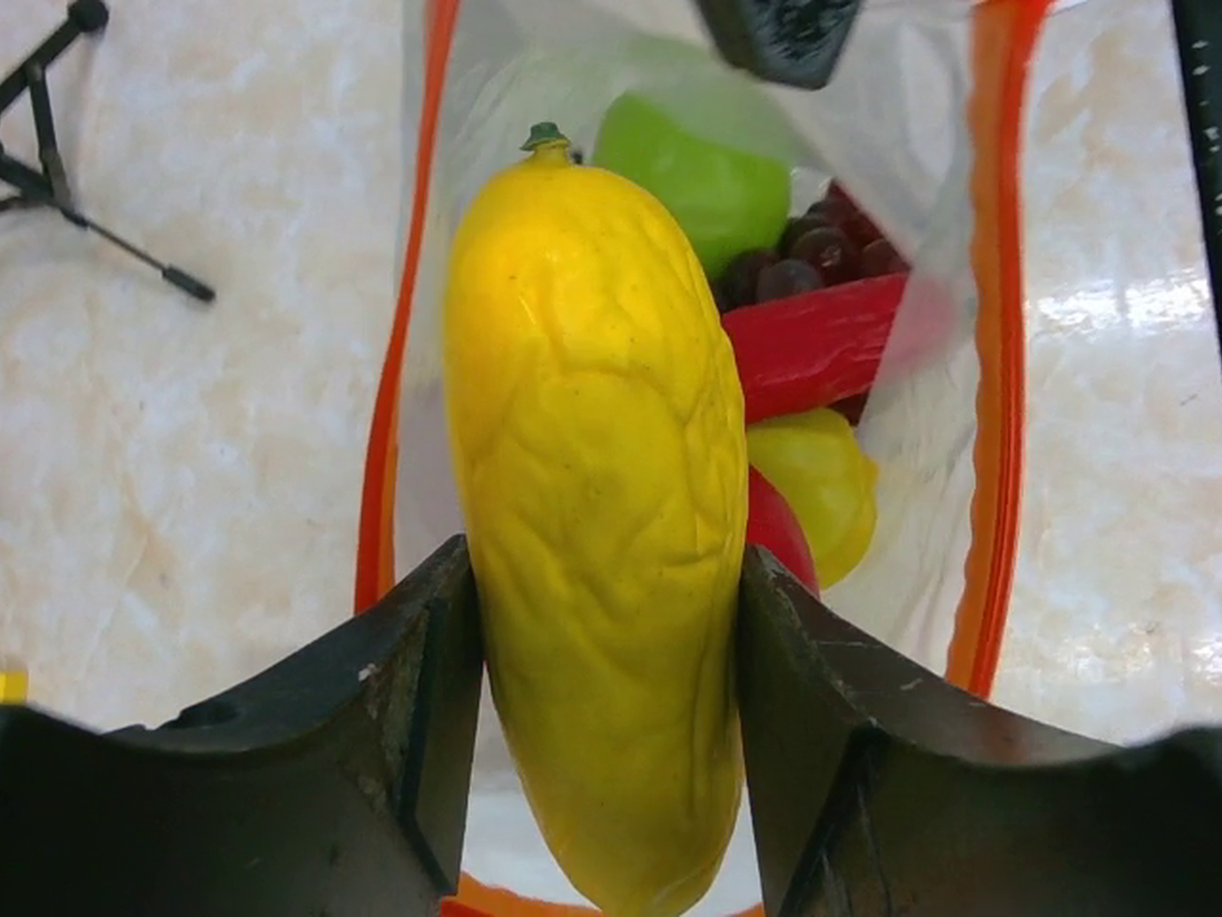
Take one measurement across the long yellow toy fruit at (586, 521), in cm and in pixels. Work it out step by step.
True size ≈ 4.2 cm
Edge pixels: (465, 537), (748, 502)
Size in pixels = √((748 - 465)² + (537 - 502)²) = 285 px
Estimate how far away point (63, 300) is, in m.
0.42
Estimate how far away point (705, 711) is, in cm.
12.2
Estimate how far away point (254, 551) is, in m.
0.37
